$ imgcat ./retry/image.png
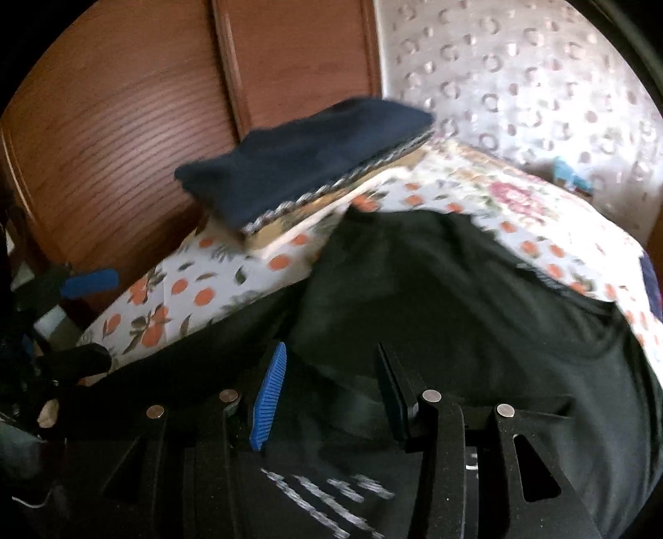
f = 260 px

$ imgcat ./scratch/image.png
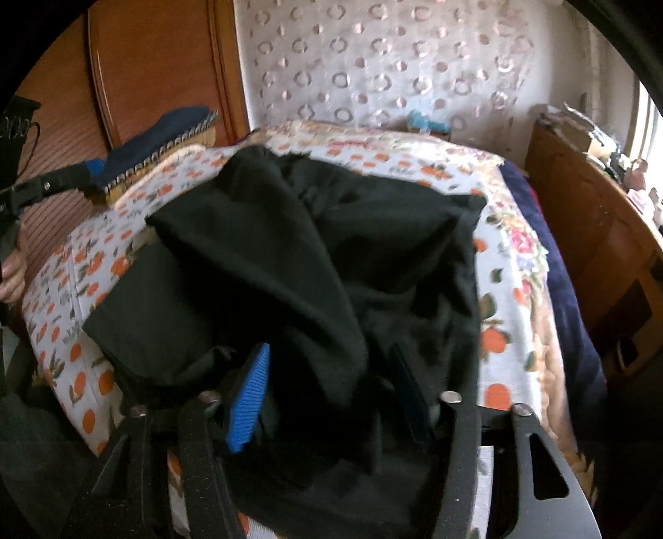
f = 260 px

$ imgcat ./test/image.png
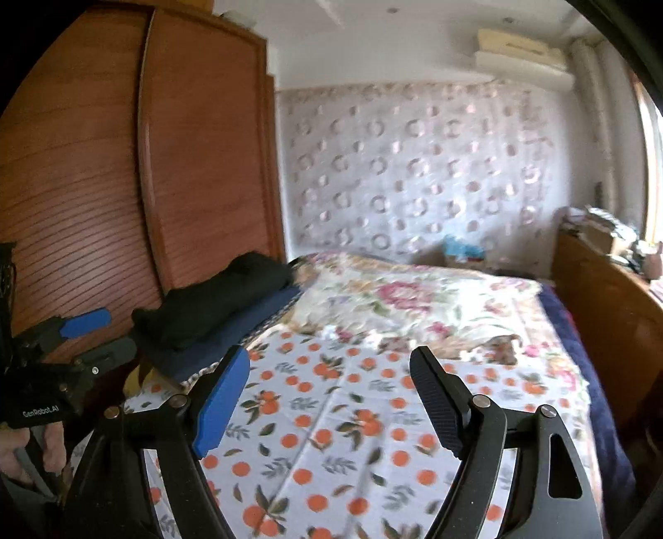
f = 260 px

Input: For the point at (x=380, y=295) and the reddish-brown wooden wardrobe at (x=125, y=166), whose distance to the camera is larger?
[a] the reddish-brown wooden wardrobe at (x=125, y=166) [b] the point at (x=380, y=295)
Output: [b] the point at (x=380, y=295)
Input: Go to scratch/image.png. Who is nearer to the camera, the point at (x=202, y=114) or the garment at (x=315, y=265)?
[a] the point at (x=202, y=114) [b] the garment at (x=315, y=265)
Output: [b] the garment at (x=315, y=265)
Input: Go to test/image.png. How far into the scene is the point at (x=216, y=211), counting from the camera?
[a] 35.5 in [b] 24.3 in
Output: [a] 35.5 in
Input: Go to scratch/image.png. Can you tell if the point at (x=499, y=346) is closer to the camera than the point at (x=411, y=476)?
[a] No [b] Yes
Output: [a] No
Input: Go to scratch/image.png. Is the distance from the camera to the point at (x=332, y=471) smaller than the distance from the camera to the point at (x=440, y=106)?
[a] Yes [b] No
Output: [a] Yes
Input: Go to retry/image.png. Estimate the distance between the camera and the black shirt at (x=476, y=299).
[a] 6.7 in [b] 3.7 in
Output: [a] 6.7 in
